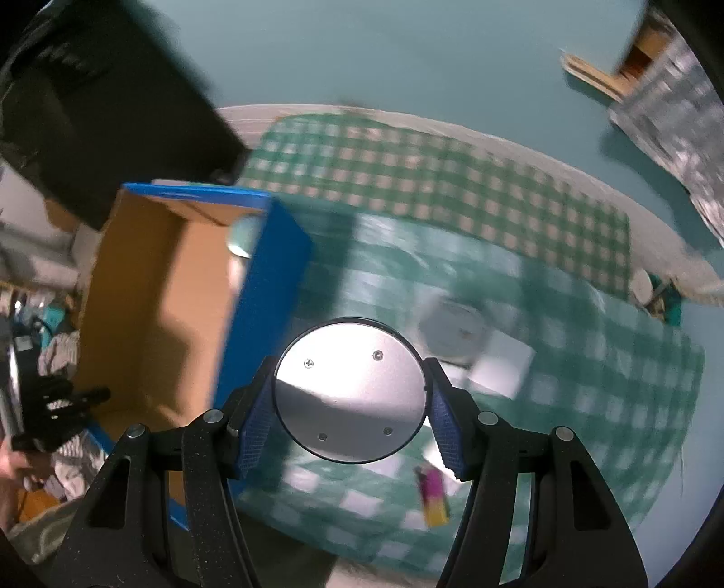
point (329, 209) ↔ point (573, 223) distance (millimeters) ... 672
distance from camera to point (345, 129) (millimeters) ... 697
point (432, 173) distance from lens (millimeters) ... 624
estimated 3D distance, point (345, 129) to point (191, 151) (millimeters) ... 552
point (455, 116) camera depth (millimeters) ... 563
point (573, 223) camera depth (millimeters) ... 547
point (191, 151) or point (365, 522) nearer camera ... point (365, 522)
